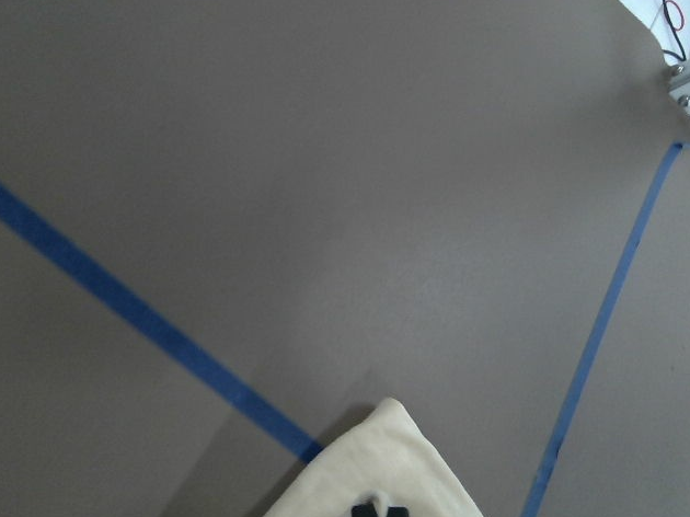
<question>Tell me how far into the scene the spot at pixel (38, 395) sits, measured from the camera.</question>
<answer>Around 17.8 cm.</answer>
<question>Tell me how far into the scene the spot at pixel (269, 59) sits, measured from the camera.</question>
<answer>Around 25.2 cm.</answer>
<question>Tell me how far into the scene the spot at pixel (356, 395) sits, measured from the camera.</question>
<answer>Around 23.1 cm.</answer>
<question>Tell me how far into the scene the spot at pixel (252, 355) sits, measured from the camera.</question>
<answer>Around 21.4 cm.</answer>
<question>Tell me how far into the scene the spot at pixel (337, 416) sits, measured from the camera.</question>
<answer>Around 22.4 cm.</answer>
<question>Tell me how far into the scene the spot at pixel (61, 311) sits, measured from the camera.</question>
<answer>Around 18.7 cm.</answer>
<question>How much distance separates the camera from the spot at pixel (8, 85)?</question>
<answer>Around 19.5 cm.</answer>
